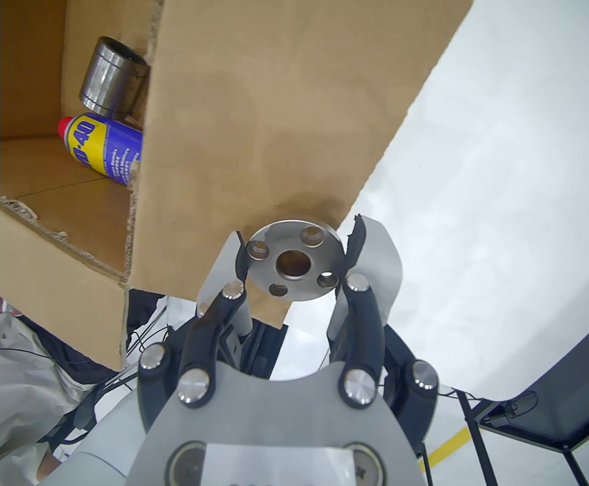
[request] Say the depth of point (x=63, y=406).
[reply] 63.9 centimeters
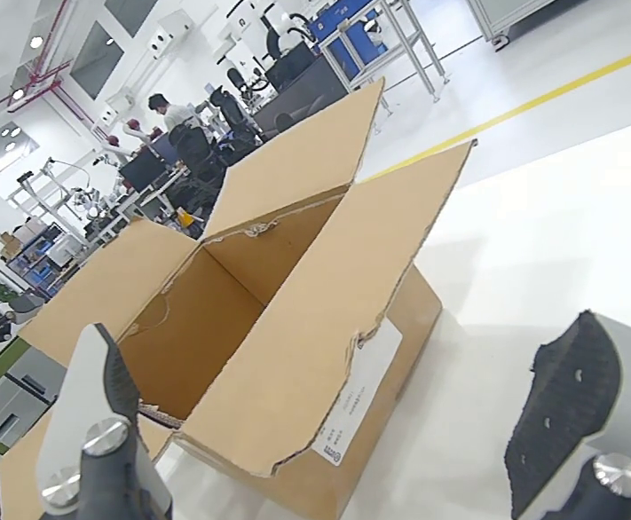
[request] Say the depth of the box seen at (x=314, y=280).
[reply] 28.2 centimeters
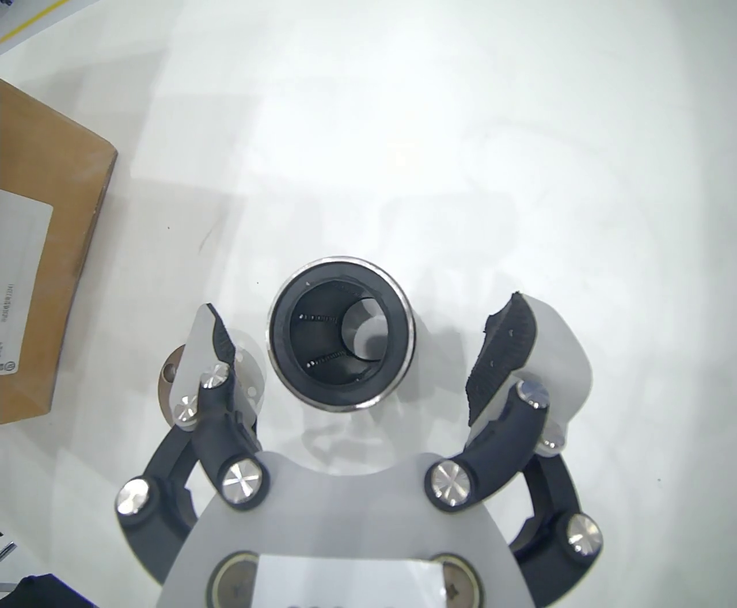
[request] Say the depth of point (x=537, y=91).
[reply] 14.8 centimeters
